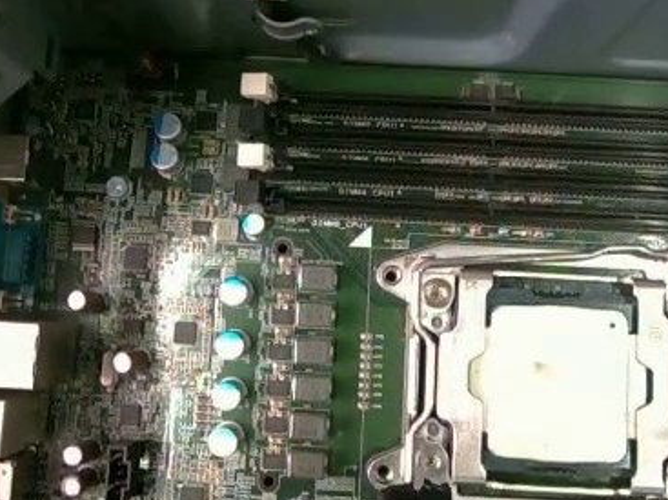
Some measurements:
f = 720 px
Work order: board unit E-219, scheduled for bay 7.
How far away does the surface at <590, 335> sit from the point where this was shot, in centimetres? 19.9cm
Is the gap between the camera and the surface at <253, 460> smaller than 9cm? Reply YES or NO. NO
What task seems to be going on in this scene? It isn't certain, but it looks like computer hardware is being inspected or worked on.
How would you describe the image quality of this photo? Slightly blurry, with bright glare spots
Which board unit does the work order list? E-219
What's the 3D distance the surface at <213, 93> to the cpu at <559, 371>, in centimetres? 12.8cm
the depth at the cpu at <559, 371>, in centimetres? 19.8cm
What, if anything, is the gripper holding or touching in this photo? No gripper is visible, so nothing can be seen being held or touched.
